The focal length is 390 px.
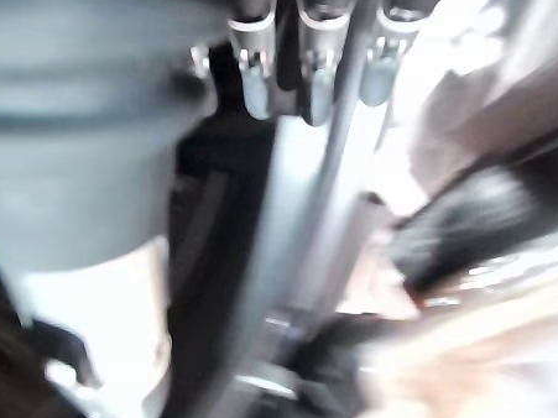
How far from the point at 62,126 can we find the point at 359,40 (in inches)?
4.76

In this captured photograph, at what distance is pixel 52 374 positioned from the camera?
0.081m

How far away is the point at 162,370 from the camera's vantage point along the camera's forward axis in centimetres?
10.0

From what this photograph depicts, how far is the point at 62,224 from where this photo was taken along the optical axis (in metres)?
0.064

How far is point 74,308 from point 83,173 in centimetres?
3.2

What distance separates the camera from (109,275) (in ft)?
0.241

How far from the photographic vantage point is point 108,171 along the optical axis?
0.201 feet

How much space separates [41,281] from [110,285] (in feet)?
0.039

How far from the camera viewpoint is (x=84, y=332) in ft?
0.263

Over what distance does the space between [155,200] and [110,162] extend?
0.013 metres

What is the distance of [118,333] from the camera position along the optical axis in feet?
0.269

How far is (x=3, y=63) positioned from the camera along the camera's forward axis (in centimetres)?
4.8

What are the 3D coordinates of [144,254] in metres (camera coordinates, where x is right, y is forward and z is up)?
(-0.026, 0.074, -0.009)

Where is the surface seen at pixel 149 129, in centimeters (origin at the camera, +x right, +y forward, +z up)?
(-2.0, 6.0, 1.2)

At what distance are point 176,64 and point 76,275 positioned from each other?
42 mm

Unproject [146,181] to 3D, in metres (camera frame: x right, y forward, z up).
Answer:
(-0.023, 0.067, 0.005)

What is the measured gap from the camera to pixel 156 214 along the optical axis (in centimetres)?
7.1
